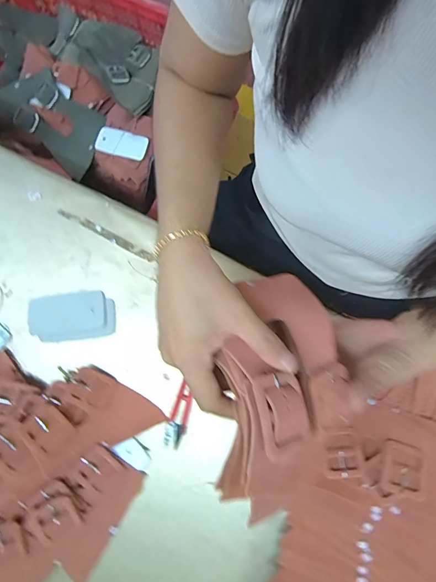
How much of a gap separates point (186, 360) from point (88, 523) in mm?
329

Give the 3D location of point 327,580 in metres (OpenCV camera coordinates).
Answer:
(0.118, 0.313, 0.391)

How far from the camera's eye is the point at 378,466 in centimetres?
40.2

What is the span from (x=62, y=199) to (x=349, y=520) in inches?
20.90

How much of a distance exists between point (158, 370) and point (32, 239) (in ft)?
0.813

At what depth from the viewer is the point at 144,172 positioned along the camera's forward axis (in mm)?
734

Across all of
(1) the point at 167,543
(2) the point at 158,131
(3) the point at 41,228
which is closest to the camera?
(2) the point at 158,131

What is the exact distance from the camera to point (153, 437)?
46.1cm

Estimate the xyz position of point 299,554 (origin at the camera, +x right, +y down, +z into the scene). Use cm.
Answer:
(9.1, 29.2, 40.3)

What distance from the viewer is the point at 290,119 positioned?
0.716 feet

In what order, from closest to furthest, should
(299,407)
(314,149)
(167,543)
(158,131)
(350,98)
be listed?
(350,98)
(314,149)
(299,407)
(158,131)
(167,543)

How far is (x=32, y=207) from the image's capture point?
0.497m

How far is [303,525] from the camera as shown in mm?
407

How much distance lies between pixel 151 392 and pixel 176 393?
3.3cm

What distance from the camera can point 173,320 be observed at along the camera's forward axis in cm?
26.2

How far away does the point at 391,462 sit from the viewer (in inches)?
15.75

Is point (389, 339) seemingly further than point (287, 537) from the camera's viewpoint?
No

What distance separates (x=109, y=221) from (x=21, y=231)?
0.121 metres

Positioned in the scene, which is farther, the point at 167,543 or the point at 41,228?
the point at 41,228

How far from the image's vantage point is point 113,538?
45.0 cm

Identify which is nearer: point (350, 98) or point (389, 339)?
point (350, 98)

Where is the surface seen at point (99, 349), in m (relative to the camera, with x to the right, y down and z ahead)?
(-0.157, 0.077, 0.480)

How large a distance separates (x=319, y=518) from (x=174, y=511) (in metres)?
0.177
